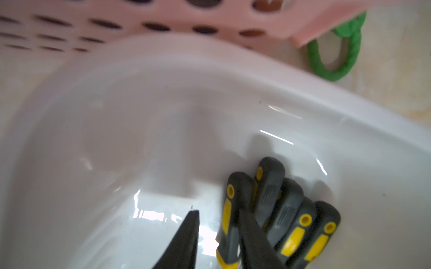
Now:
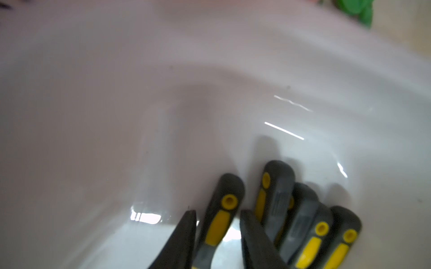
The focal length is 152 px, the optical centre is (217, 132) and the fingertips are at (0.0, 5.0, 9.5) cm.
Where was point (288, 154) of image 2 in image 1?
[279, 152]
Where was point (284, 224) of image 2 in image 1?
[271, 213]
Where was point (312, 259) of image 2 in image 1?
[296, 247]
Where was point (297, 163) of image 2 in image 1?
[287, 160]
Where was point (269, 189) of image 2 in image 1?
[261, 181]
